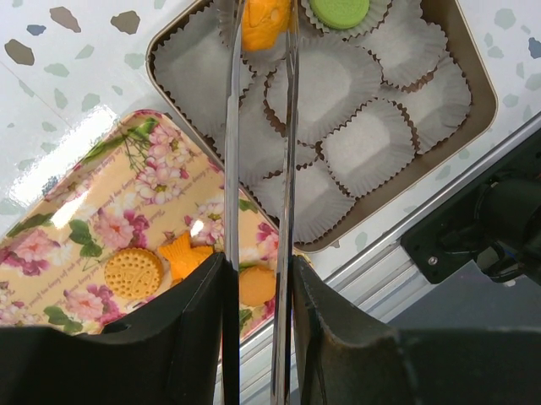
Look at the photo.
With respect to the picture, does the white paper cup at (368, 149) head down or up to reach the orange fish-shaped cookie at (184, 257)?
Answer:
down
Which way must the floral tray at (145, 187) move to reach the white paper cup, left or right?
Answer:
right
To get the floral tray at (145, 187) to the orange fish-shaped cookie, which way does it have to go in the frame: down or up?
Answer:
down
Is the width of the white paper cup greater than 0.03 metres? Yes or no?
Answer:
yes
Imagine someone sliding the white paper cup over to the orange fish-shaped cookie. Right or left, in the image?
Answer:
left
